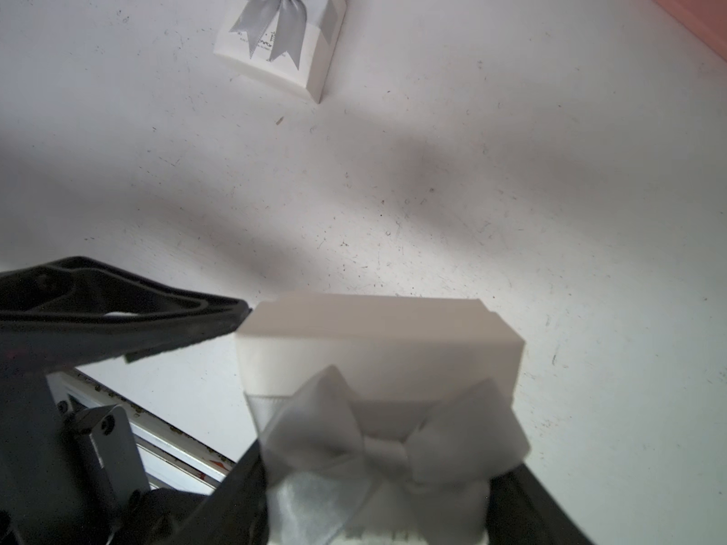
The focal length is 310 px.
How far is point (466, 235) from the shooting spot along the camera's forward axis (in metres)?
0.247

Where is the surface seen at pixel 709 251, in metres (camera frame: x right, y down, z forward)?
(0.270, -0.015, 0.224)

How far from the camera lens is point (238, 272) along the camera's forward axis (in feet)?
0.909

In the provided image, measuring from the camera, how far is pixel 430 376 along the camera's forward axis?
2.94 inches

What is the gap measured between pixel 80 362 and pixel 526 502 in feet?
0.405

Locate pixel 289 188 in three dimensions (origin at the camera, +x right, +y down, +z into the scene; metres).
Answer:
(-0.062, -0.067, 0.262)

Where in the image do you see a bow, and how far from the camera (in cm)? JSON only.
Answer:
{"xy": [384, 448], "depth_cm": 7.5}

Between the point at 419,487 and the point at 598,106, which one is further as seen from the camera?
the point at 598,106

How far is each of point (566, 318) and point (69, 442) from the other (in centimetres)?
31.1

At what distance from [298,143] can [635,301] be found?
29.9 centimetres

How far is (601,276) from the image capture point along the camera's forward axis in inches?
9.30

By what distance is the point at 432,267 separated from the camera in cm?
25.4

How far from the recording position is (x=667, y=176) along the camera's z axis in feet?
0.727

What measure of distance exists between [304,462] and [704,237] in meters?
0.323

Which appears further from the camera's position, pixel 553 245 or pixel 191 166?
pixel 191 166

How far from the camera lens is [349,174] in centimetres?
25.4

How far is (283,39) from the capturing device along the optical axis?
0.212 m
